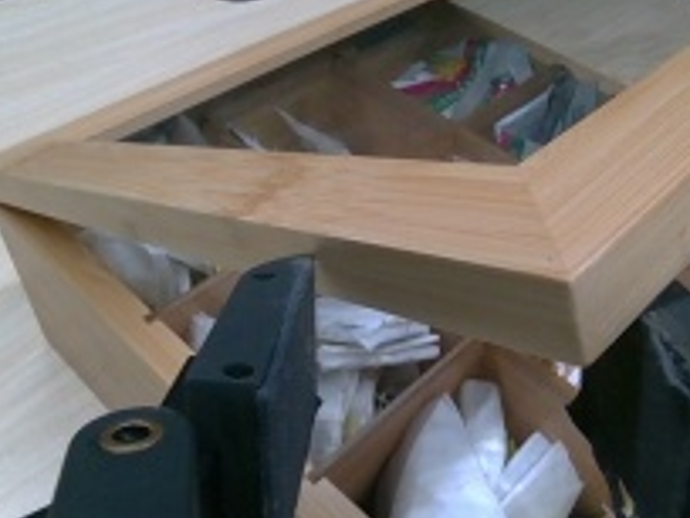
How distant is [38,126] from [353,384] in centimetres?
27.5

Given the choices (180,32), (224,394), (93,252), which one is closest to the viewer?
(224,394)

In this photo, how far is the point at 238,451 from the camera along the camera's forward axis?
0.073 meters

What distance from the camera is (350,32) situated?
1.099 feet

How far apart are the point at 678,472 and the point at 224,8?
485 mm

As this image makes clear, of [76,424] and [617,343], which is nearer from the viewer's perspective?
[617,343]

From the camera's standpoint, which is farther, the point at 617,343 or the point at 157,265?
the point at 157,265

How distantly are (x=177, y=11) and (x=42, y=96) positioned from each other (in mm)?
120

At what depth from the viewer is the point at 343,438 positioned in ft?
0.694

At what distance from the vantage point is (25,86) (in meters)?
0.432

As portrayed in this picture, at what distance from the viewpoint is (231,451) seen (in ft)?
0.241

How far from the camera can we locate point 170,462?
0.213 feet

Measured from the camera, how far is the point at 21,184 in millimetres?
223

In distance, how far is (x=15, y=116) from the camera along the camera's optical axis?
41.0 cm

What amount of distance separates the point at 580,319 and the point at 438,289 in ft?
0.063

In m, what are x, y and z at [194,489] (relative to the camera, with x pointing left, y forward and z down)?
(0.013, 0.062, 0.019)

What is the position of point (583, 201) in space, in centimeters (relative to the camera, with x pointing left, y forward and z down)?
(-2.9, 8.7, -0.7)

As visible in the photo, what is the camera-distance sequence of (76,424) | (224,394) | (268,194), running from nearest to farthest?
(224,394)
(268,194)
(76,424)

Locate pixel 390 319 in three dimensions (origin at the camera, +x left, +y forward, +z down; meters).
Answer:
(-0.013, 0.206, 0.017)

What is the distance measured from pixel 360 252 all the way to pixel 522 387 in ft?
0.428

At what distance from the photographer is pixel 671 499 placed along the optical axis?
7.5cm

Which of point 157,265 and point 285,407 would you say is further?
point 157,265
